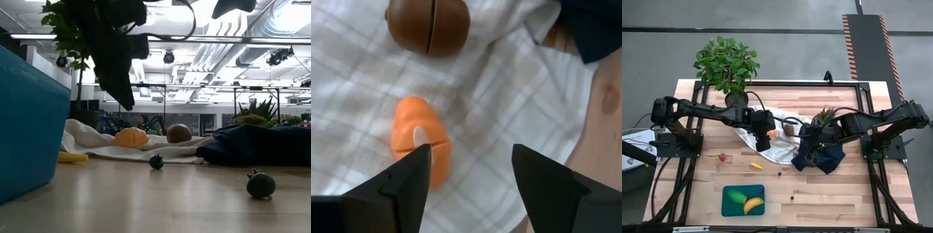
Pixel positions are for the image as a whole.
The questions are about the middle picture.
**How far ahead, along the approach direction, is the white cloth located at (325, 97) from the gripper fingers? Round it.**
7 cm

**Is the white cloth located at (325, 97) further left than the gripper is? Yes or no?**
yes

